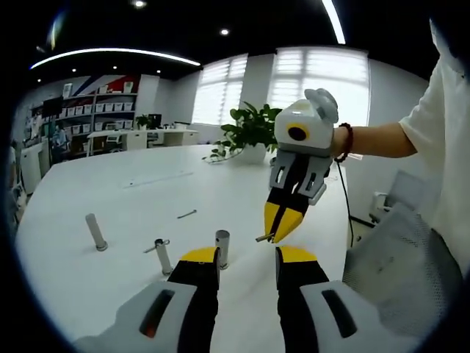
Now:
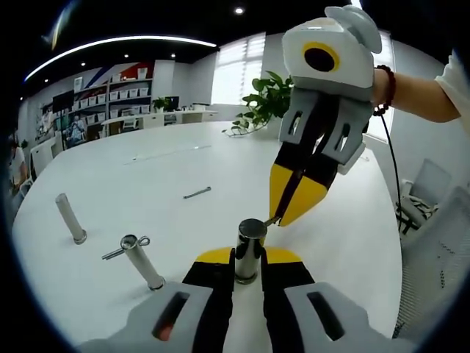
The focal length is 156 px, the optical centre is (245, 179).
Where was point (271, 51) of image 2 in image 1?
[251, 73]
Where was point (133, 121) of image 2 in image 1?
[116, 136]
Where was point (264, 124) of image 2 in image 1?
[239, 152]
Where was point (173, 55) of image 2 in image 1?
[159, 71]
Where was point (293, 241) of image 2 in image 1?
[253, 246]
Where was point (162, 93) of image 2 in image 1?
[146, 110]
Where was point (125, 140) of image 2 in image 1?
[119, 163]
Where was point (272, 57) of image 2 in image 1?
[252, 79]
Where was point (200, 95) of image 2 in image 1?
[181, 113]
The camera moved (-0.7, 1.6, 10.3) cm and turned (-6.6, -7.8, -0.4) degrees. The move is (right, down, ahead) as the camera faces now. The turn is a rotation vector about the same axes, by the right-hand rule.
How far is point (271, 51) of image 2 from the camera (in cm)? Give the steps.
Same point in image 1: (251, 73)
Lens distortion: too large to triangulate
Depth by eye ≈ 226.9 cm
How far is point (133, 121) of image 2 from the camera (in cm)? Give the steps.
Same point in image 1: (116, 136)
Lens distortion: too large to triangulate
Depth by eye ≈ 315.7 cm
